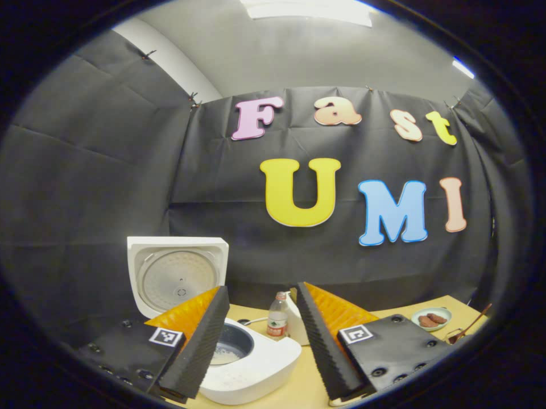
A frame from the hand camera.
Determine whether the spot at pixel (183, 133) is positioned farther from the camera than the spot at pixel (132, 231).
yes

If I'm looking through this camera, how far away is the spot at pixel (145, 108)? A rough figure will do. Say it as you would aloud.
sixty-eight centimetres

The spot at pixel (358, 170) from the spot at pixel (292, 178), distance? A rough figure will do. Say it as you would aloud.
thirty-two centimetres

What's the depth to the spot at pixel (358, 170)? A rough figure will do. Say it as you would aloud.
seventy-seven centimetres

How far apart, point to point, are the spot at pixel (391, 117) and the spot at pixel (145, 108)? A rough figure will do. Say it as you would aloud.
one hundred thirty-nine centimetres

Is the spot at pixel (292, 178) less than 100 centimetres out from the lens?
yes

